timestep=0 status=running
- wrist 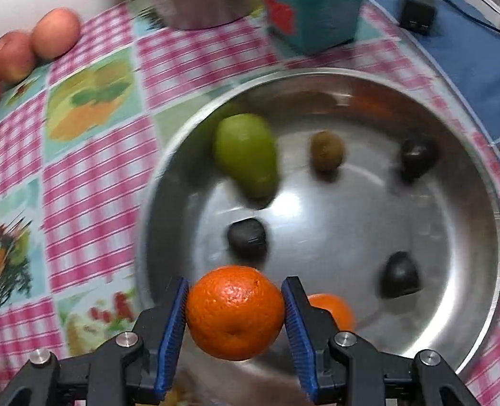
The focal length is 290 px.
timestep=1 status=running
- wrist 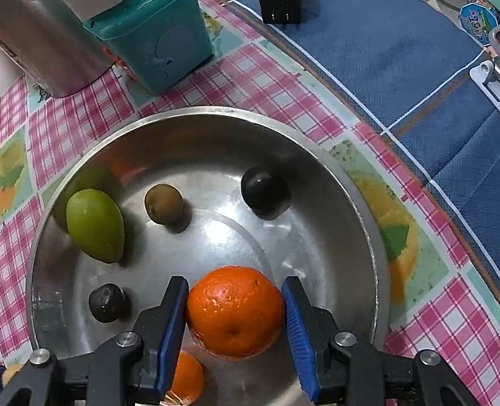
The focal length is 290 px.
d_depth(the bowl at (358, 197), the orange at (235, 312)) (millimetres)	49
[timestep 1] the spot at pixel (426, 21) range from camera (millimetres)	223
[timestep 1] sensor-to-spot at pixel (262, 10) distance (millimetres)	229
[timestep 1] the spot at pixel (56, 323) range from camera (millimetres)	165
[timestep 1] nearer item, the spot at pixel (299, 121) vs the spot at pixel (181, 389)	spot at pixel (181, 389)
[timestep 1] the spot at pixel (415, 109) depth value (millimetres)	193
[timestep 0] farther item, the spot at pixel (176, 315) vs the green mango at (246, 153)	green mango at (246, 153)
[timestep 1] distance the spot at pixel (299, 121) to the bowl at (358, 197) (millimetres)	82
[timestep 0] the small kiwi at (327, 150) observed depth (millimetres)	178
